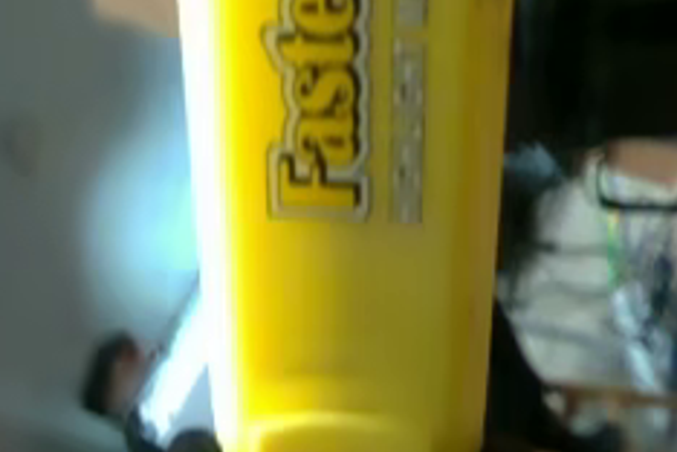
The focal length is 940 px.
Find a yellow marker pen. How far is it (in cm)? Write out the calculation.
Position in the image: (331, 56)
Edge pixels: (192, 140), (501, 140)
Size in the image = 501 - 192 = 309 px
True size ≈ 2.4 cm
Distance from the camera = focal length × true size / size in the image = 940 × 2.4 / 309 = 7.3 cm
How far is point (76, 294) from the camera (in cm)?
470.2
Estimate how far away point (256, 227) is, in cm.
7.4
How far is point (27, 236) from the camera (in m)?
4.623
